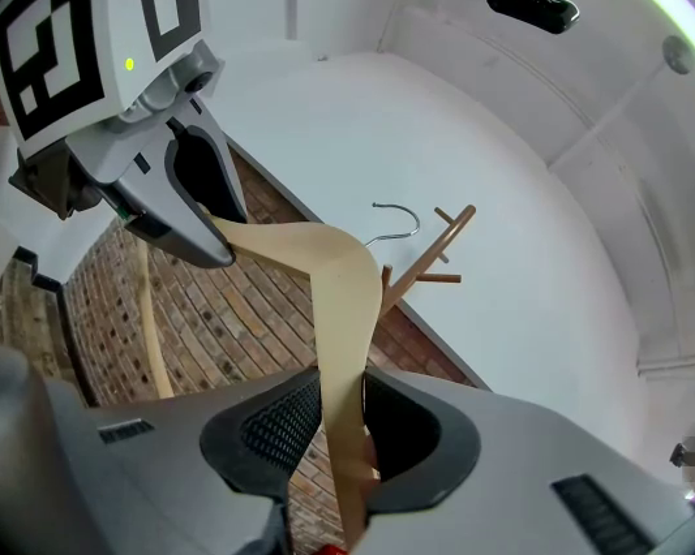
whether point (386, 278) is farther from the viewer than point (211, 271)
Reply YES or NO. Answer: NO
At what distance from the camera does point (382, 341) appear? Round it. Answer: about 68 centimeters
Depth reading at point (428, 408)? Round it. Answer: about 6 centimeters
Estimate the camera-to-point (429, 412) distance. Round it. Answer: about 6 centimeters
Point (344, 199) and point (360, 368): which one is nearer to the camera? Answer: point (360, 368)
